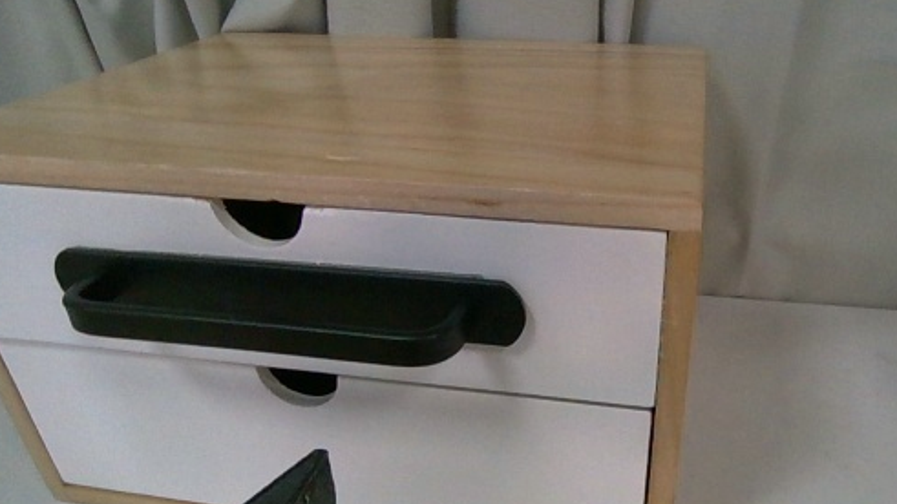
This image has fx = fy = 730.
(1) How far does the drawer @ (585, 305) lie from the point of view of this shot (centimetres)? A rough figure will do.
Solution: It's roughly 28 centimetres from the lens.
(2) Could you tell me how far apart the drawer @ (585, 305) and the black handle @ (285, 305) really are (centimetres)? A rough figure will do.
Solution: Roughly 12 centimetres in a straight line.
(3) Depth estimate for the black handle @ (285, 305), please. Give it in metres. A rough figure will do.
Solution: Approximately 0.29 metres.
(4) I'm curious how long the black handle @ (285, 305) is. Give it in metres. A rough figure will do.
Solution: That's around 0.19 metres.
